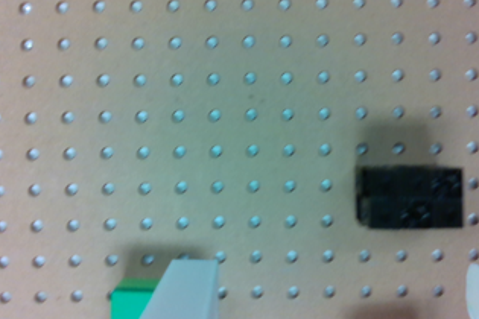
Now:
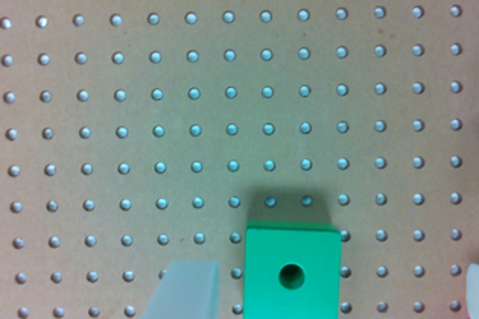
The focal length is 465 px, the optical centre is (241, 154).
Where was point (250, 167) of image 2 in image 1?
[127, 226]
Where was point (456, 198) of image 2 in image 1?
[329, 256]
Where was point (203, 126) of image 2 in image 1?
[79, 186]
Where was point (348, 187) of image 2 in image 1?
[224, 245]
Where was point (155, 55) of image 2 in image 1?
[31, 116]
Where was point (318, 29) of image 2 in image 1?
[192, 93]
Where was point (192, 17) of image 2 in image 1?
[67, 80]
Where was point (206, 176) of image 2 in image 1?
[82, 235]
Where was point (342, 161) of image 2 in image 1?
[218, 220]
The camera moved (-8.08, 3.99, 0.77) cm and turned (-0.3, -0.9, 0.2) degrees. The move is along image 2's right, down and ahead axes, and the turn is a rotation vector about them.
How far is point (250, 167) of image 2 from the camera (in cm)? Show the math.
Match in image 1: (127, 226)
Lens distortion: small
With the camera's turn undone = (127, 226) rotated by (0.3, 0.9, -0.2) degrees = (135, 224)
Disparity in x = 135 - 250 = -115 px
Pixels from centre = 135 - 241 = -106 px
Depth = (focal length * move right - pixels from centre * move ahead) / disparity = (465 * (-8.08) - (-106) * 0.77) / (-115) = (-3757.2 - (-81.62)) / (-115) = -3675.58 / (-115) = 32.0 cm
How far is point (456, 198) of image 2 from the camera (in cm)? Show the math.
Match in image 1: (329, 256)
Lens distortion: small
With the camera's turn undone = (329, 256) rotated by (0.3, 0.9, -0.2) degrees = (337, 253)
Disparity in x = 337 - 456 = -119 px
Pixels from centre = 337 - 241 = 96 px
Depth = (focal length * move right - pixels from centre * move ahead) / disparity = (465 * (-8.08) - 96 * 0.77) / (-119) = (-3757.2 - 73.92) / (-119) = -3831.12 / (-119) = 32.2 cm
